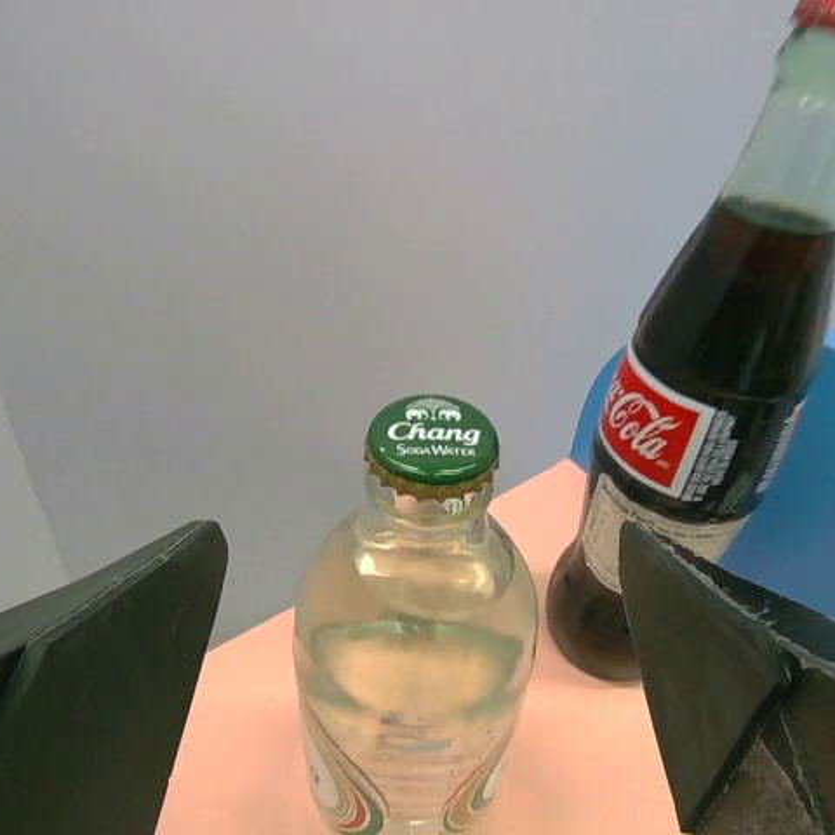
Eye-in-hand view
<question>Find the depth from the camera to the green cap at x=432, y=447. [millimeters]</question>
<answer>136 millimeters</answer>
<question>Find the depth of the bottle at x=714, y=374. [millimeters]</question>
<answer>192 millimeters</answer>
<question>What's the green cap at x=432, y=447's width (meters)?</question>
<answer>0.027 meters</answer>
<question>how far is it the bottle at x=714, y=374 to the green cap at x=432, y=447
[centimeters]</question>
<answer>9.8 centimeters</answer>
